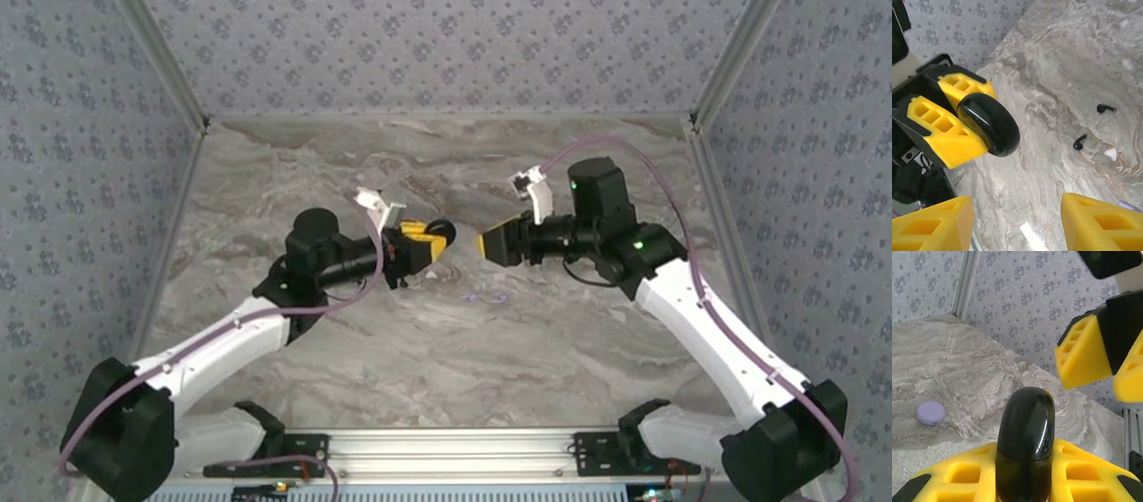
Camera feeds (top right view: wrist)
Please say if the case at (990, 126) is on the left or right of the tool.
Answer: Left.
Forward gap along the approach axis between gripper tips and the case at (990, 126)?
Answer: 4.3 centimetres.
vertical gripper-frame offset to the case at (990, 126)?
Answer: Up: 1.9 centimetres.
